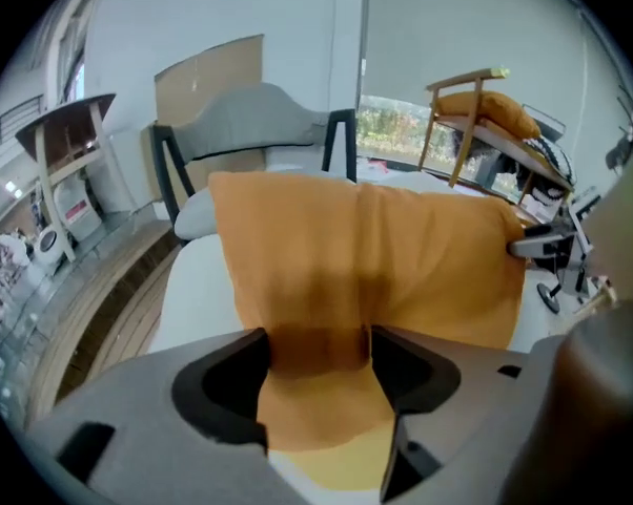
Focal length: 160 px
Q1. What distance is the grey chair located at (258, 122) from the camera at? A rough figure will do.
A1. 470 mm

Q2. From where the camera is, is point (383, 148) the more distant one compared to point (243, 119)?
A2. yes

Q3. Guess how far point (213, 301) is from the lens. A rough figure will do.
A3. 202 mm

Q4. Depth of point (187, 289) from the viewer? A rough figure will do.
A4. 203 mm

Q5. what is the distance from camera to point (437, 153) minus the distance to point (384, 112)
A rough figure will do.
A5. 108 mm

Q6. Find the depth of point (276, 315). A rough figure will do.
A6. 83 mm

